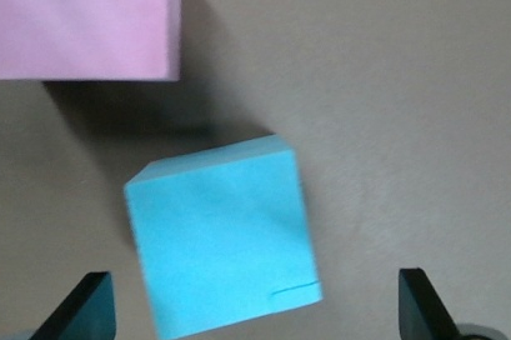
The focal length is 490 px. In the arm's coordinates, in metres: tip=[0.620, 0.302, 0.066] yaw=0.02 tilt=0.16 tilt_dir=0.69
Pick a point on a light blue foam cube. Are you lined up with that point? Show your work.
Light blue foam cube: at (220, 249)
Going straight down, the gripper lands at: (254, 263)
Error right in the picture ≈ -0.013 m
Error up in the picture ≈ 0.005 m
Picture right, in the arm's axes = (cos(yaw), sin(yaw)) = (cos(0.02), sin(0.02)) = (1.000, 0.020)
Picture up, in the arm's axes = (-sin(yaw), cos(yaw)) = (-0.020, 1.000)
Move = error right × picture right + error up × picture up = -0.013 × (1.000, 0.020) + 0.005 × (-0.020, 1.000) = (-0.013, 0.005) m
Goal = tip + move = (0.620, 0.302) + (-0.013, 0.005) = (0.607, 0.307) m
Distance to move = √((-0.013)² + 0.005²) = 0.014 m
Lined up (within 0.02 m)? 0.014 < 0.02, so yes
